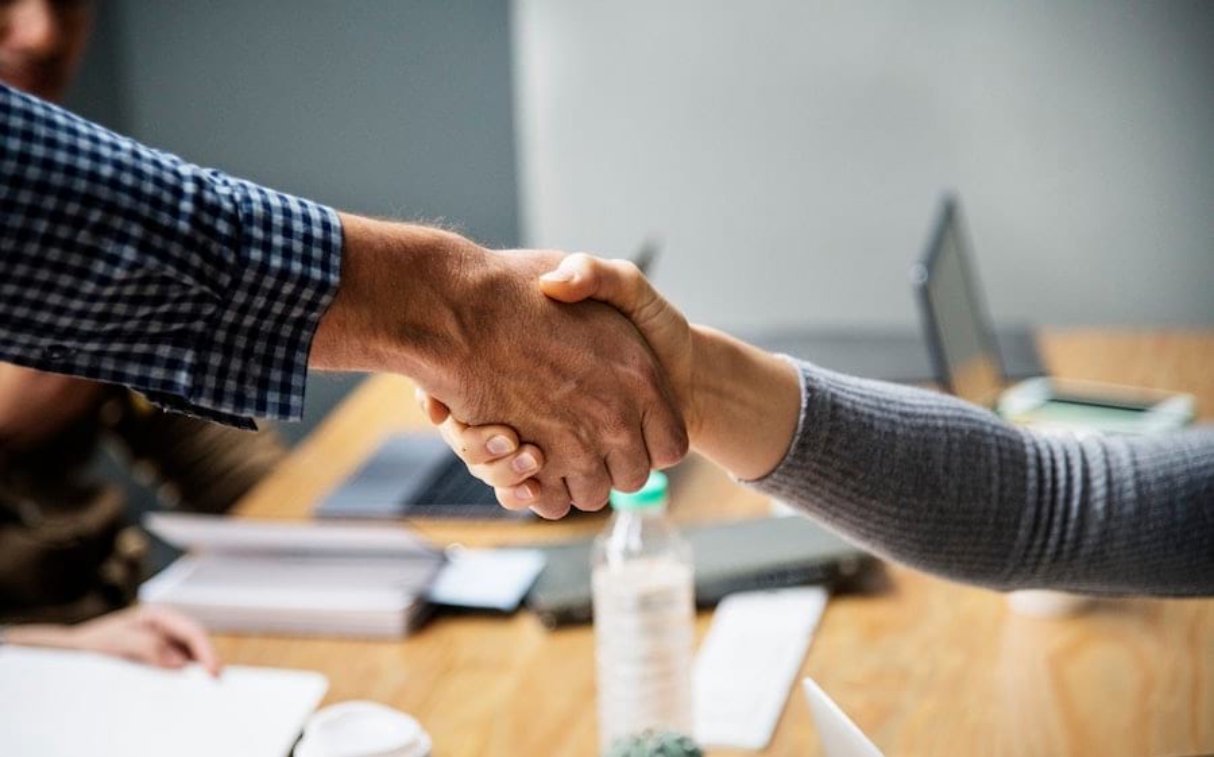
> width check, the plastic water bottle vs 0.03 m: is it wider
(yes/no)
yes
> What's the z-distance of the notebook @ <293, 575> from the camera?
1.5 m
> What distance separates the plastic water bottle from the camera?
1.2 m
